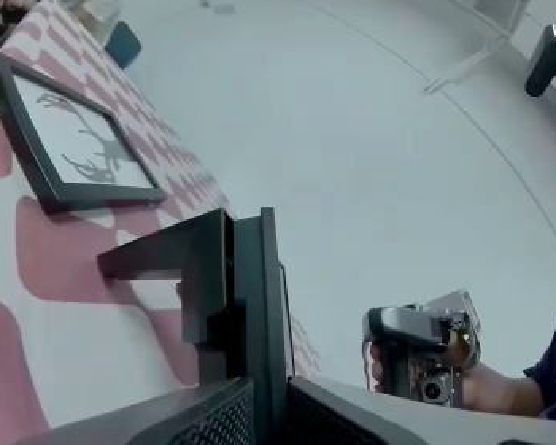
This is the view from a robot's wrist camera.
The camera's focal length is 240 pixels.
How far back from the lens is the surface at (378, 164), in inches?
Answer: 43.4 in
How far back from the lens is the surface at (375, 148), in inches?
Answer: 44.5 in
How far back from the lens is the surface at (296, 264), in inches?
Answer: 40.3 in
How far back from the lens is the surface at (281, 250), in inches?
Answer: 41.4 in
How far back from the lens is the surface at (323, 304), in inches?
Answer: 37.6 in
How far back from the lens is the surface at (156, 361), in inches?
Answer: 5.0 in
